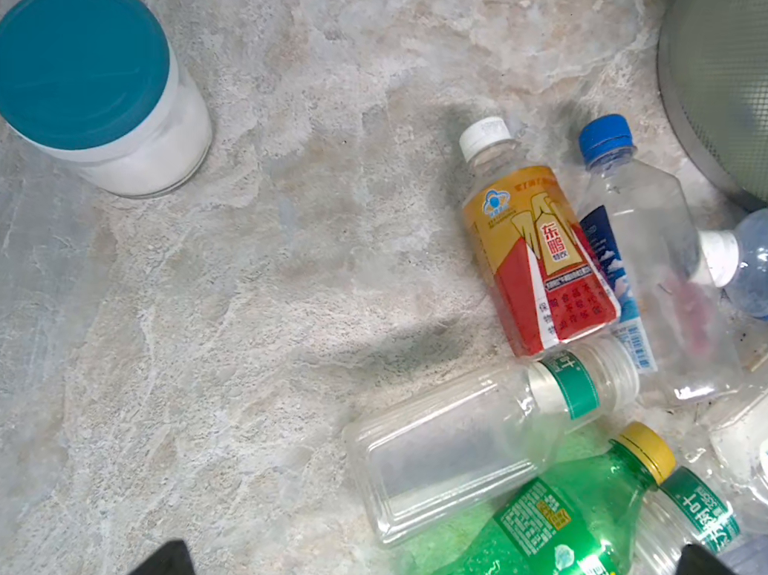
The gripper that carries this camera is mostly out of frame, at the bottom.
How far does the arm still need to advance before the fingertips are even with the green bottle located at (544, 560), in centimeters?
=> About 9.4 centimeters
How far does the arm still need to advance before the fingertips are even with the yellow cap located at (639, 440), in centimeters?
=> About 14.1 centimeters
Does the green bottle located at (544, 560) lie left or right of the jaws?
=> Right
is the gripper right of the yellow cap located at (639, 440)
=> No
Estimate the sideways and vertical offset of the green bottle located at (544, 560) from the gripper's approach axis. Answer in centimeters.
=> Right by 5.5 centimeters; down by 13.0 centimeters
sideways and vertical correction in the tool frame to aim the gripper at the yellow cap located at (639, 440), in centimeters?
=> Right by 11.3 centimeters; down by 10.5 centimeters
